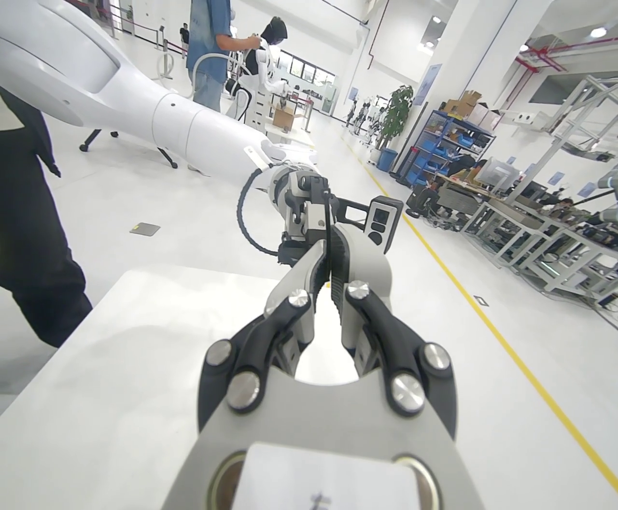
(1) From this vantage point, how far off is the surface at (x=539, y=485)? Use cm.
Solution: 101.3 centimetres.
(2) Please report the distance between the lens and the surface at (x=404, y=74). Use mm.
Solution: 6145 millimetres.
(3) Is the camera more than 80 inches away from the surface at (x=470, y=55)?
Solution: Yes.
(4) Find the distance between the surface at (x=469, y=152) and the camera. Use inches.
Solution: 171.0 inches.
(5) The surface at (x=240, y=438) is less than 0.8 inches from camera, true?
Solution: No.
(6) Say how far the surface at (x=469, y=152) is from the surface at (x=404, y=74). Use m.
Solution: 3.527 metres.
